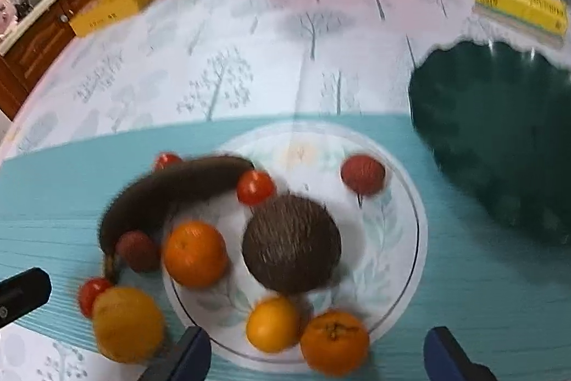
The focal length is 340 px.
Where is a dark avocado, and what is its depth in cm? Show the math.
Pixel: (293, 237)
Edges: (271, 290), (312, 201)
Size in pixels = √((312 − 271)² + (290 − 201)²) = 98 px
Real size ≈ 5.6 cm
Distance from the camera = focal length × real size ÷ size in pixels = 340 × 5.6 ÷ 98 = 19.4 cm
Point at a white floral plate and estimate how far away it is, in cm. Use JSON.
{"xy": [381, 232], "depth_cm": 23.4}
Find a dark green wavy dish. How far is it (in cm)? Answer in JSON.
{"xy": [513, 128], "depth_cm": 25.5}
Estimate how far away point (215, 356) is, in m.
0.210
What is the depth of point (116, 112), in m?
0.330
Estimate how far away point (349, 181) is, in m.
0.234
